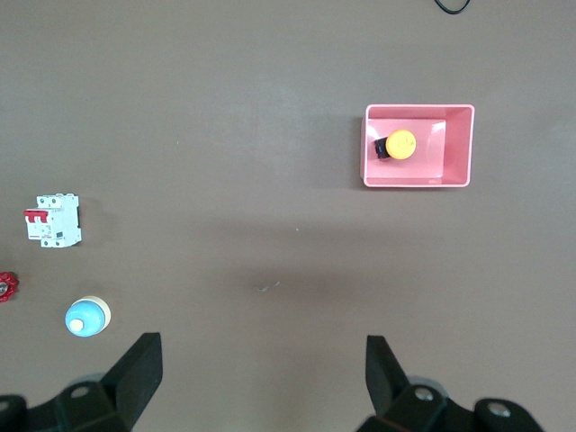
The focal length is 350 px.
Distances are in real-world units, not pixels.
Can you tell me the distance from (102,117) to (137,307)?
0.310 m

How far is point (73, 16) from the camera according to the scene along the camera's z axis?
51.2 centimetres

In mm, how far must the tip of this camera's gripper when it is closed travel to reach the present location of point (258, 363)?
469

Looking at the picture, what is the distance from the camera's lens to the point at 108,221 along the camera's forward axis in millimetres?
558

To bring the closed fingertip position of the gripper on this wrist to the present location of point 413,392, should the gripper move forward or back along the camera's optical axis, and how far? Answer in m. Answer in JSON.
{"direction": "back", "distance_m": 0.058}

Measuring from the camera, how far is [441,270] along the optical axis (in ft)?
1.846

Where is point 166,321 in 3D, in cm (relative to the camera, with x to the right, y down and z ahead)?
(-20.9, 17.5, 58.2)

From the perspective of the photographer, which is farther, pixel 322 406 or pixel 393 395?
pixel 322 406

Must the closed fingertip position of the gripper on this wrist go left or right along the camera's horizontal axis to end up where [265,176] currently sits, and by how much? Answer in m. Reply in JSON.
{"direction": "left", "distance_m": 0.028}

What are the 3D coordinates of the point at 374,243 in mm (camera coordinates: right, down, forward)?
(135, 42, 558)

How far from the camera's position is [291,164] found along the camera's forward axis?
1.774 feet

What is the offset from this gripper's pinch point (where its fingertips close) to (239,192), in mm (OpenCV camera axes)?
(-68, -99, 384)

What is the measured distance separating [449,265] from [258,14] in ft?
1.594

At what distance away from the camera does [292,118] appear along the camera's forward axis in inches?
20.88

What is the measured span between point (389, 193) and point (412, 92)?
0.155m

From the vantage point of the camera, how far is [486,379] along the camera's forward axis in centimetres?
59.0

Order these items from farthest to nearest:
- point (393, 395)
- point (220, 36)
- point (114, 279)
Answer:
point (114, 279) > point (220, 36) > point (393, 395)

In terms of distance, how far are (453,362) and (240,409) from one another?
1.227 ft

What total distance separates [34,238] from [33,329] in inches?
7.76

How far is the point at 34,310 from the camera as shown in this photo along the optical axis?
58.2 centimetres

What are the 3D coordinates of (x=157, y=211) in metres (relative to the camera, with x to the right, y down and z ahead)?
(-0.212, -0.009, 0.554)

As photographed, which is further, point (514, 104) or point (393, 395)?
point (514, 104)

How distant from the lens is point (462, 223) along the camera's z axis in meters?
0.551

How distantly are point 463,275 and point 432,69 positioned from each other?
0.327m

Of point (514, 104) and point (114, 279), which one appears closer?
point (514, 104)

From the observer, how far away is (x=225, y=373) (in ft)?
1.952

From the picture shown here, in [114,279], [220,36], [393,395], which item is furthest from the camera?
[114,279]
